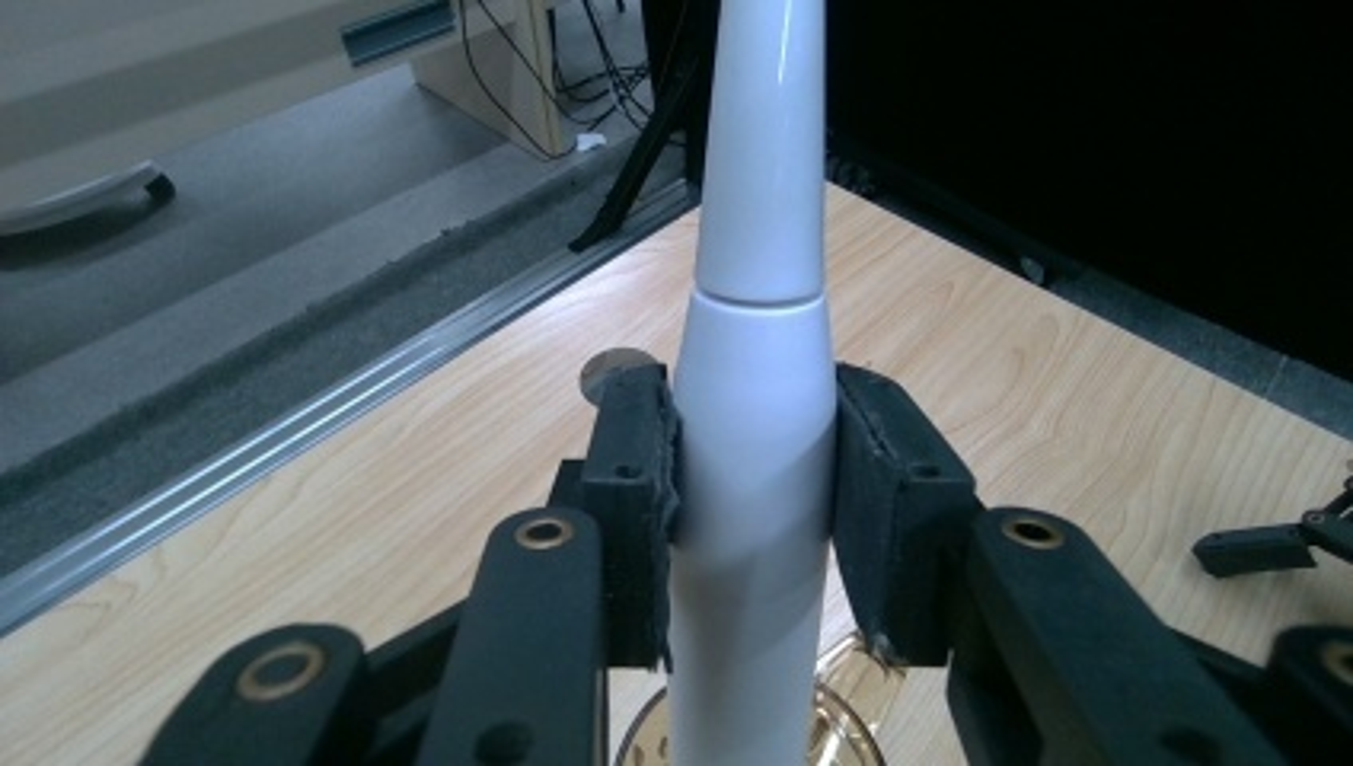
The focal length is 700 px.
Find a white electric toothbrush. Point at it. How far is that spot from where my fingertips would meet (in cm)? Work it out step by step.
Where the fingertips would meet: pixel (736, 429), depth ≈ 11.4 cm
White electric toothbrush: pixel (754, 381), depth ≈ 8.5 cm
Forward = object depth − fingertip depth = 8.5 − 11.4 = -2.9 cm
Right of the fingertips ≈ 0.0 cm
Down from the fingertips ≈ -0.8 cm
Straight-line distance = √(forward² + right² + down²) = √((-2.9)² + 0.0² + (-0.8)²) = 3.0 cm
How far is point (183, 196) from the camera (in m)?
1.53
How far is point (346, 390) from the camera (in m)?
1.18
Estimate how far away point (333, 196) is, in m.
1.53
